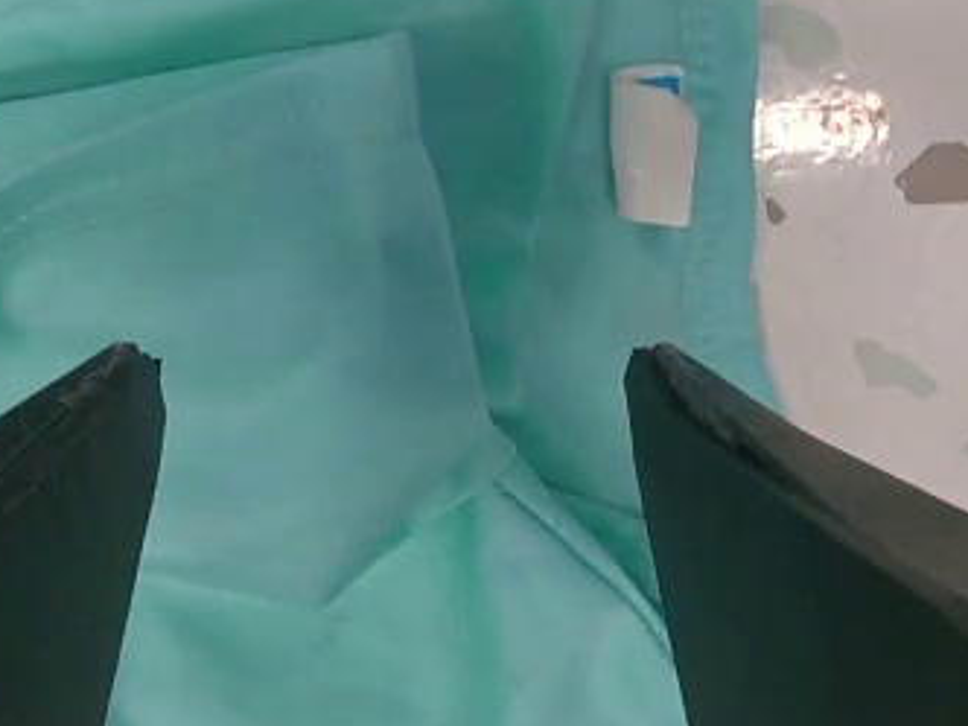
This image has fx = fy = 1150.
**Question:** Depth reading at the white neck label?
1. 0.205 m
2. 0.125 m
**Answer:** 1.

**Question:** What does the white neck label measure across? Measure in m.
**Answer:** 0.016 m

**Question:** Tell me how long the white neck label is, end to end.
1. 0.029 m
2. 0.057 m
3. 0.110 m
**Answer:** 1.

